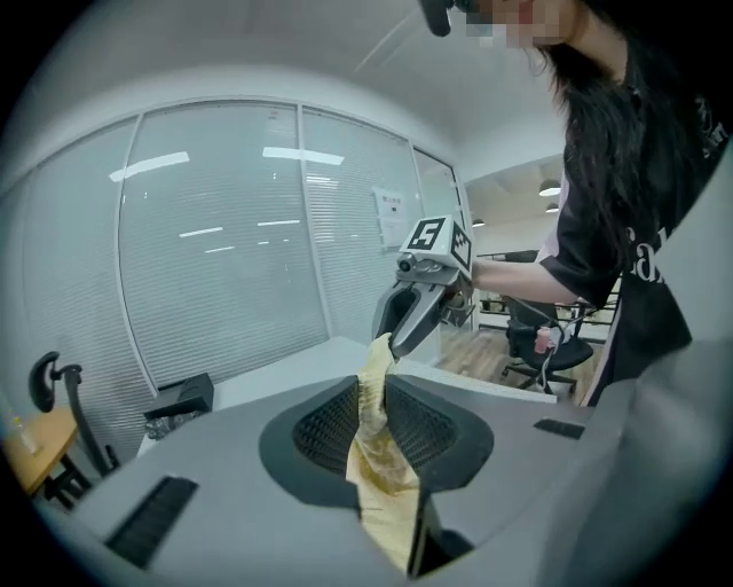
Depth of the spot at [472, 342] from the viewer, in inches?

80.7

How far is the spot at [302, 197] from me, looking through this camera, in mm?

903

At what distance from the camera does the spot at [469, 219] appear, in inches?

79.8

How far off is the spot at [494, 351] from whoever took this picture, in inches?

68.3

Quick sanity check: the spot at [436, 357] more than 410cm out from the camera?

No.

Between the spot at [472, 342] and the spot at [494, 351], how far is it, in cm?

33.7

